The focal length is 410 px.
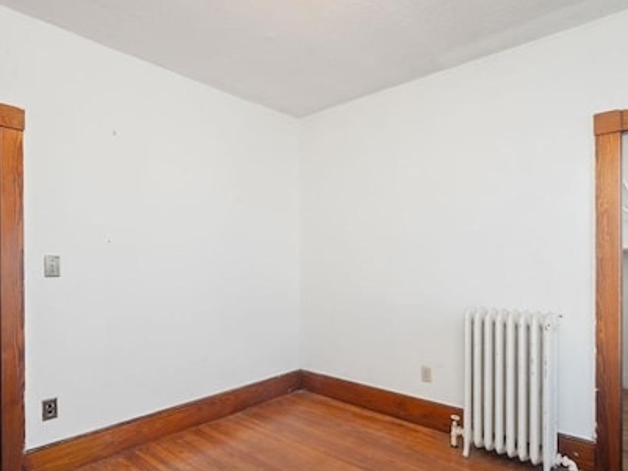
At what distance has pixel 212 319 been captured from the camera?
3.02m

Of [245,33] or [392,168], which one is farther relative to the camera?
[392,168]

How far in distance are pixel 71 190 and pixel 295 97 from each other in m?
1.82

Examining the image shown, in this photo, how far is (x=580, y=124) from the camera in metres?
2.41

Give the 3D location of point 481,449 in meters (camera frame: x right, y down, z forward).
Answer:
(1.03, 1.33, 2.50)

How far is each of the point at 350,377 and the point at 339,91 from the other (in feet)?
7.44

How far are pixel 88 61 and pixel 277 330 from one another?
7.76 ft

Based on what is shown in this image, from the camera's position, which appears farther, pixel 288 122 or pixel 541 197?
pixel 288 122

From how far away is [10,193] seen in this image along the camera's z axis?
2.05m

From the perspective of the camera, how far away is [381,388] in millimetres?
3101

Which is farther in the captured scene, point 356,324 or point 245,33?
point 356,324

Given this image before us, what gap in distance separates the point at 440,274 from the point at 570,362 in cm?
90

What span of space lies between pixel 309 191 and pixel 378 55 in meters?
1.34

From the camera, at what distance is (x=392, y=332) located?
3.09 metres

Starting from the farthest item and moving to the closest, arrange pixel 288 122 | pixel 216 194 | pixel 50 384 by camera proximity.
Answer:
pixel 288 122
pixel 216 194
pixel 50 384

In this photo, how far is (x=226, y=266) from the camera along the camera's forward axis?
3154mm

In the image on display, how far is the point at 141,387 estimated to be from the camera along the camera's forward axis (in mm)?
2551

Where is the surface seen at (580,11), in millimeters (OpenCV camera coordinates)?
(1384, -1158, 2297)

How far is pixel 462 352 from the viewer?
272 centimetres

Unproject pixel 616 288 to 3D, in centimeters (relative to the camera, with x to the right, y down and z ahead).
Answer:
(159, 29, 222)

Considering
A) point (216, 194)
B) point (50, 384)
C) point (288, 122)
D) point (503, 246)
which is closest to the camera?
point (50, 384)

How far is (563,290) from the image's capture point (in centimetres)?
240

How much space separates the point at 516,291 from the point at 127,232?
2.43 metres
